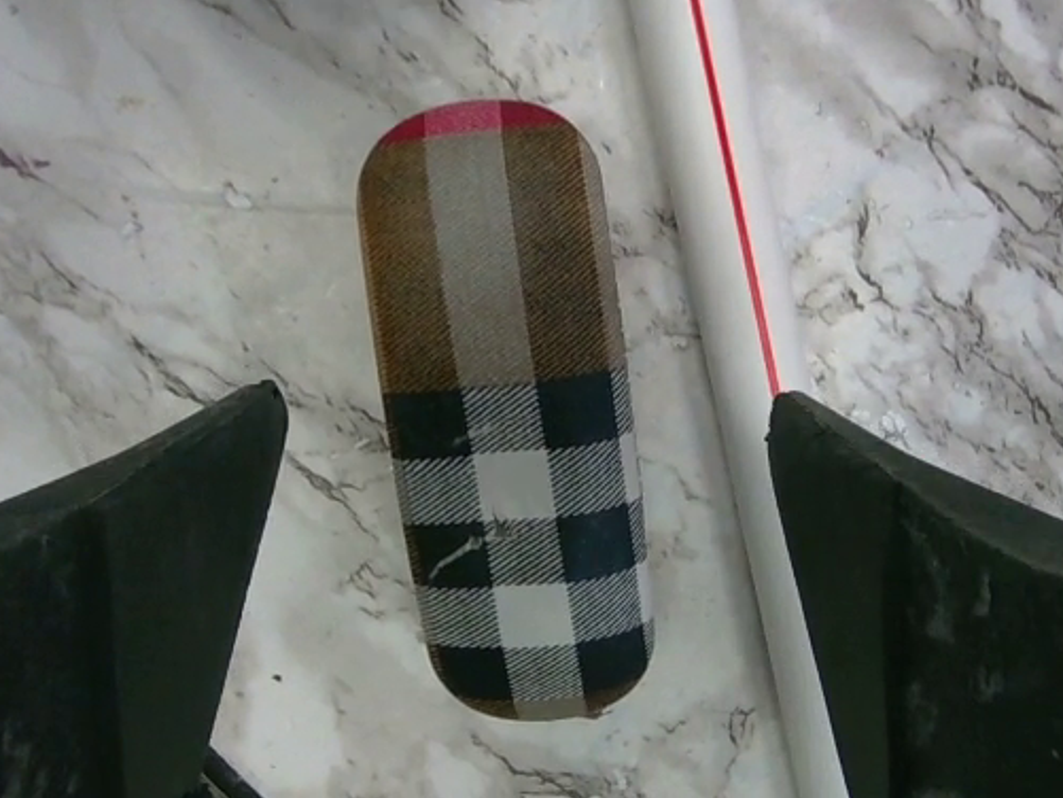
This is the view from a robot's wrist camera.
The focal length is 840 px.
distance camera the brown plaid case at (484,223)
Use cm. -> 19.1 cm.
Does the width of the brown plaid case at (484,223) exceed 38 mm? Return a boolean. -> True
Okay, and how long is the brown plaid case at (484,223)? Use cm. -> It's 15.4 cm long.
